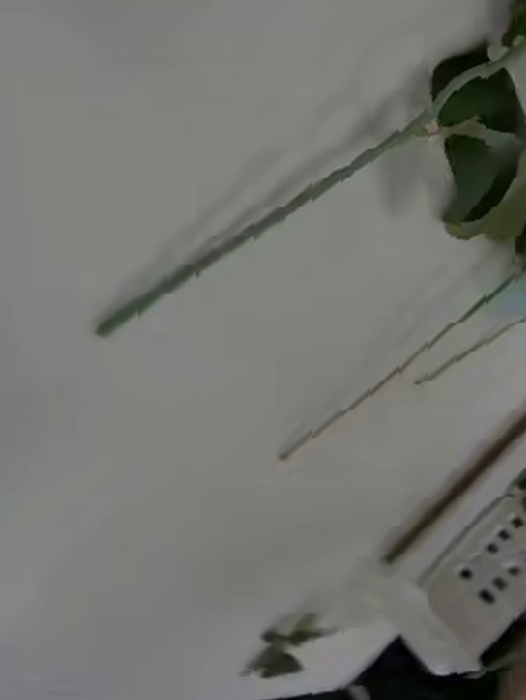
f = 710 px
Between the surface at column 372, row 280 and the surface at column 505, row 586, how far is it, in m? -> 0.729 m or so.
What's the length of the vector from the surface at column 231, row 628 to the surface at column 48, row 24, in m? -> approx 0.581 m
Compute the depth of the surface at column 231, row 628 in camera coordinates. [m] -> Estimated at 0.671 m.
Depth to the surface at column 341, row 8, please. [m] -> The surface at column 341, row 8 sits about 0.270 m away.
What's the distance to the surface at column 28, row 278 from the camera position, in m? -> Looks like 0.269 m.
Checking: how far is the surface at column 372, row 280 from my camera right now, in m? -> 0.422 m from the camera.
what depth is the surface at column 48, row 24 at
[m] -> That's 0.207 m.
